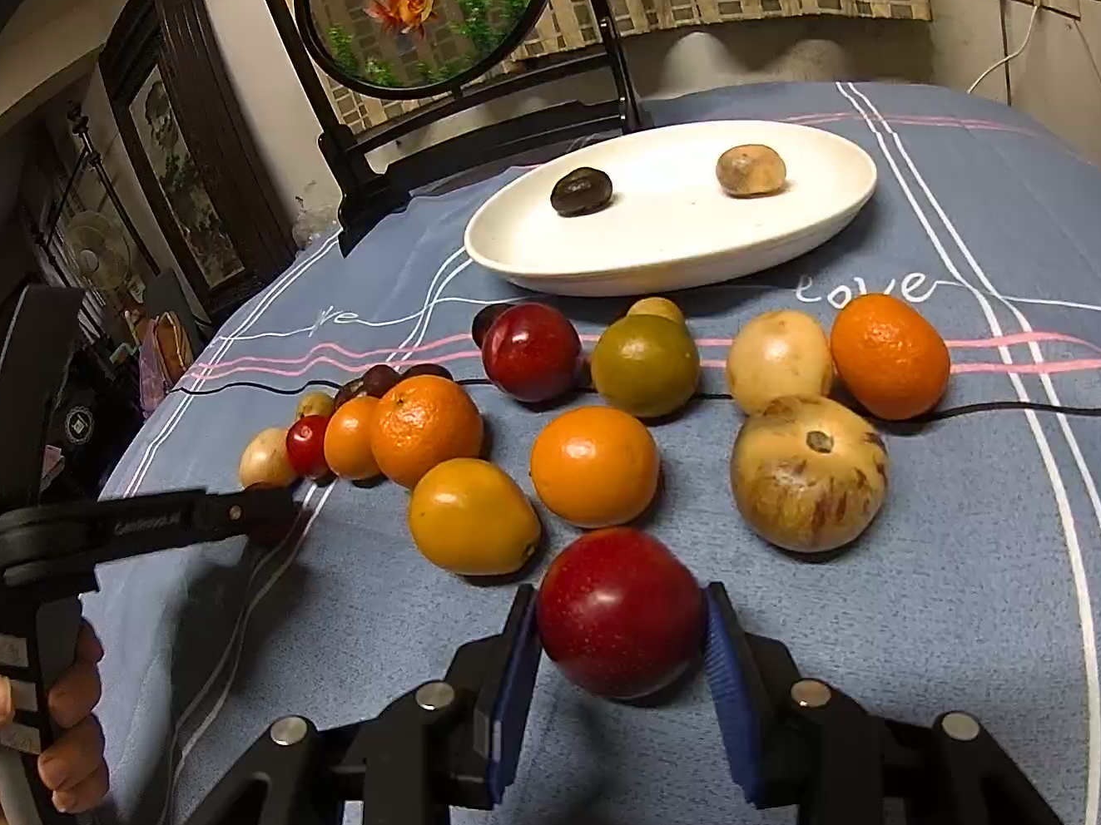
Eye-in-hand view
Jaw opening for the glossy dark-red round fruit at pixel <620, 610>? 3.7 cm
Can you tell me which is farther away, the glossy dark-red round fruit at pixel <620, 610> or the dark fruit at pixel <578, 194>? the dark fruit
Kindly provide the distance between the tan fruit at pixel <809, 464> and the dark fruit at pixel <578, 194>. 27.4 cm
